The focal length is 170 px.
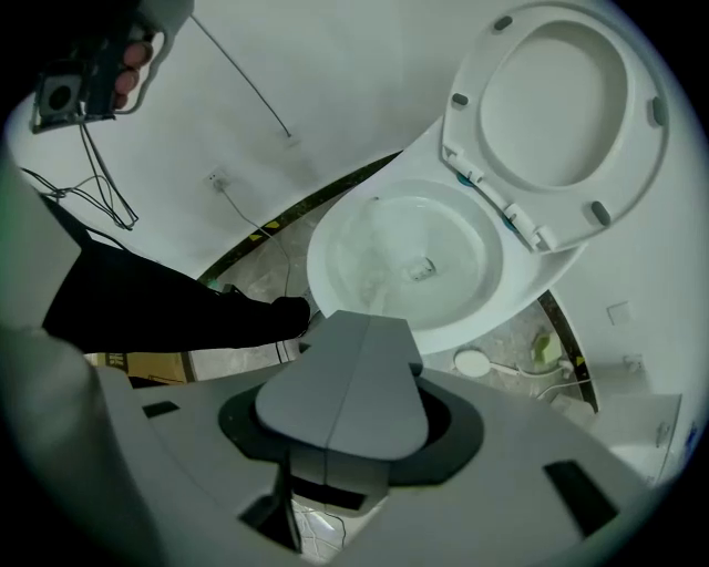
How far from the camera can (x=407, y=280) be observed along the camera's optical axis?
0.49 meters

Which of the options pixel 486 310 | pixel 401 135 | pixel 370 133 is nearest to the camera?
pixel 486 310

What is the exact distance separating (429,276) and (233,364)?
39.08 inches

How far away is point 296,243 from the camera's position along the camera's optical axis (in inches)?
31.92

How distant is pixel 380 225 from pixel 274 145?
0.55 metres

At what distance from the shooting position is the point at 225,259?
30.31 inches

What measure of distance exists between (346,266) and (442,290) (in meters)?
0.23

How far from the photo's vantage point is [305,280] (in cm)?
74.6

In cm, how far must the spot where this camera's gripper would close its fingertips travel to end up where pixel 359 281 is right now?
27.6

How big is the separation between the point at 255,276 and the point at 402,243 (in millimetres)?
735

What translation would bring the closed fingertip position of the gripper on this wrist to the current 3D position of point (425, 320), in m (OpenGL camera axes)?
(0.149, -0.026, -0.207)

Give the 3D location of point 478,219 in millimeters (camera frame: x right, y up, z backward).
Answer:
(274, 136, -311)

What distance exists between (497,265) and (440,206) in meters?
0.20

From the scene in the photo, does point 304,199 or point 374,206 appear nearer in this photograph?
point 374,206

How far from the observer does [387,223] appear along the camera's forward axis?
1.362 feet

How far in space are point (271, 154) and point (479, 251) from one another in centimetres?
78.1

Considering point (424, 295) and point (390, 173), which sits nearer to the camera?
point (390, 173)

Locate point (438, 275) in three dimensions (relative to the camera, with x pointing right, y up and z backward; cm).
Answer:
(24.2, 1.7, -45.6)

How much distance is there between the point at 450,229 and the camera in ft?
1.25

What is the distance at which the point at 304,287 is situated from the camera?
73.7 centimetres

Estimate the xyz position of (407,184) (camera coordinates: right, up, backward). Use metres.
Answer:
(0.122, 0.225, -0.348)

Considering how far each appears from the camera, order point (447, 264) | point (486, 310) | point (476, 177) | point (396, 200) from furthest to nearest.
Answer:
point (447, 264) > point (396, 200) > point (476, 177) > point (486, 310)

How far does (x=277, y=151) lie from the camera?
0.53 meters

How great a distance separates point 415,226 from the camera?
429 millimetres

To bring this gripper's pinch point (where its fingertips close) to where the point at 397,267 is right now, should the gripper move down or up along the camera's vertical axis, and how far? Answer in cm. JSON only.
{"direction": "up", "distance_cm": 9.2}

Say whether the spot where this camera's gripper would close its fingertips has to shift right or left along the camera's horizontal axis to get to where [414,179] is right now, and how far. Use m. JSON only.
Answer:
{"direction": "right", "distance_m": 0.144}

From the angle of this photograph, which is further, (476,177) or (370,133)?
(370,133)
